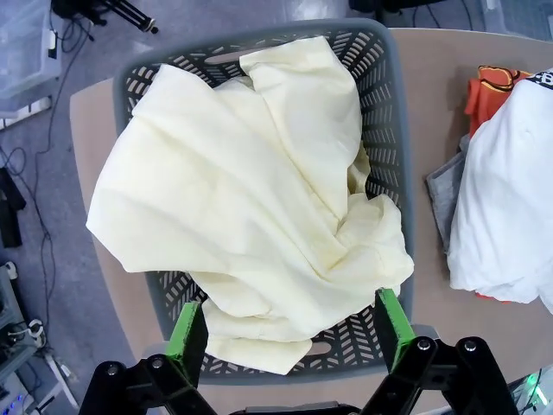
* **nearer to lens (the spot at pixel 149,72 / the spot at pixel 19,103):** the spot at pixel 149,72
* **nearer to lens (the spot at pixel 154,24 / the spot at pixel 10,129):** the spot at pixel 154,24
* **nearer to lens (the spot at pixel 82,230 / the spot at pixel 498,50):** the spot at pixel 498,50
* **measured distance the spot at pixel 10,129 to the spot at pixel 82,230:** 76.2 cm
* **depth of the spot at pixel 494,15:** 95.0 cm
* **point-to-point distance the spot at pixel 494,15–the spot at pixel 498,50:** 115.6 cm
